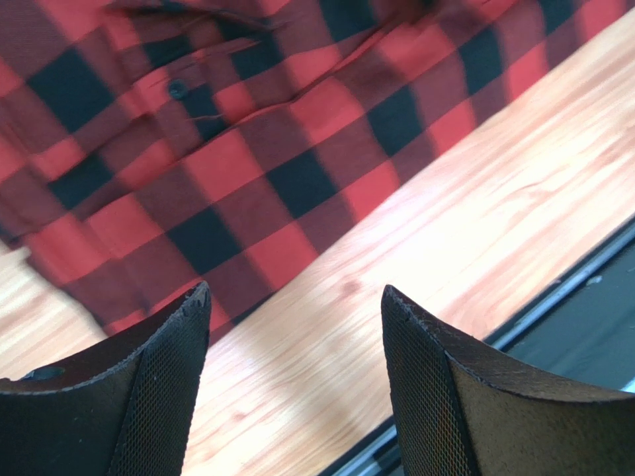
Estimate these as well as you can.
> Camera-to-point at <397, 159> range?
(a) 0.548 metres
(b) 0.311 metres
b
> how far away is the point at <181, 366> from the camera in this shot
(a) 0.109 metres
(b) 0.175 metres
a
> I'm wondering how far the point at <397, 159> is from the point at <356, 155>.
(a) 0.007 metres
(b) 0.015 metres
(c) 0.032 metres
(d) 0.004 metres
c
